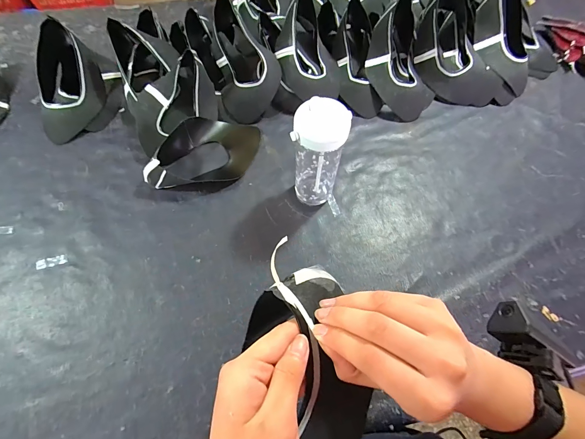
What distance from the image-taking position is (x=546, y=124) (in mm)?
730

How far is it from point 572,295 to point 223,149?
73.8 centimetres

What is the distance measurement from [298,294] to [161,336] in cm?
38.5

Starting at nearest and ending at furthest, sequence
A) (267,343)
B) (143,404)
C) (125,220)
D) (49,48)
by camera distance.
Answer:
(267,343) < (143,404) < (125,220) < (49,48)

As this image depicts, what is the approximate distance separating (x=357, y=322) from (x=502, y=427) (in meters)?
0.14

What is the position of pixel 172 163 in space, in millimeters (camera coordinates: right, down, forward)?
(-267, -125, 664)

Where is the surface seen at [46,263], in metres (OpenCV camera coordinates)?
(-0.454, 0.081, 0.552)

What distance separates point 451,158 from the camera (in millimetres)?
675

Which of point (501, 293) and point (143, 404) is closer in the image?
point (143, 404)

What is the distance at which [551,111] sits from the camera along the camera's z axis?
752mm

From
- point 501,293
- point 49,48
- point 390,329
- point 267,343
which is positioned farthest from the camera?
point 49,48

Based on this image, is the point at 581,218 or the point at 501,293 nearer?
the point at 501,293

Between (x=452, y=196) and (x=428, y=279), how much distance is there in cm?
19.7

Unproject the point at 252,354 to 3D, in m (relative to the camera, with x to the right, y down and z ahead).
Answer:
(-0.025, 0.086, 0.190)

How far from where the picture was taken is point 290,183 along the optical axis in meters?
0.65

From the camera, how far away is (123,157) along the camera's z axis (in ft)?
2.20

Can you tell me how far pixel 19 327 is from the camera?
1.654ft

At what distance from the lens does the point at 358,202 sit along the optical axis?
62.9 cm

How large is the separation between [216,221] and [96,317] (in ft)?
0.86

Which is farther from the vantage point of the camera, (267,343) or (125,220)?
(125,220)

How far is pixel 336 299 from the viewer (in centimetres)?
21.9

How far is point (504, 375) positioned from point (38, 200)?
80.1 cm

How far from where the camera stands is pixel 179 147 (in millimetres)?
661
